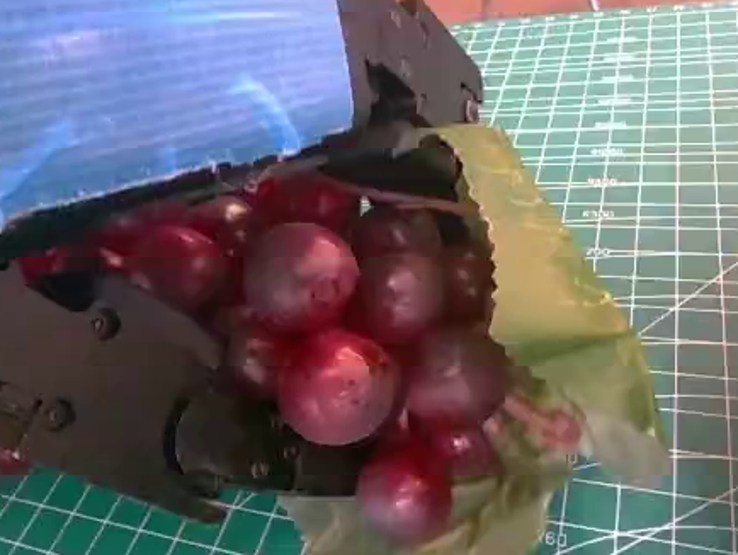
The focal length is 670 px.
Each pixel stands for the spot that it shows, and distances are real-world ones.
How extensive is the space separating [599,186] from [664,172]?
0.062 ft

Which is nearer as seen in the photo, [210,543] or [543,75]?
[210,543]

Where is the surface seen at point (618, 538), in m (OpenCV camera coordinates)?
(0.046, 0.048, 0.121)

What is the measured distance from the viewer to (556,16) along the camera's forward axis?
0.978 feet

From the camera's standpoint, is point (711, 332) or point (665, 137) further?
point (665, 137)

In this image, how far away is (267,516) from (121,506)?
3.6cm

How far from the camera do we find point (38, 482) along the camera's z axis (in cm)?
15.8

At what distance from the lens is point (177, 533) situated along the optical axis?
0.140 meters

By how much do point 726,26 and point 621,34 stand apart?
0.037 meters

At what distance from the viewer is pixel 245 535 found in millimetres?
137

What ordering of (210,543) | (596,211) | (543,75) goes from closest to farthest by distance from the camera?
(210,543) → (596,211) → (543,75)

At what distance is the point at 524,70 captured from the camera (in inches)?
10.40

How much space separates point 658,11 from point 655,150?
105mm

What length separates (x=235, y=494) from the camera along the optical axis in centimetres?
14.5

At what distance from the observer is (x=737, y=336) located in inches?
5.91

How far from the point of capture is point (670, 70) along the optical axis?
0.792 ft

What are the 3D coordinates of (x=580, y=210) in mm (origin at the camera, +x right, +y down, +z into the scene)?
(61, -19, 194)
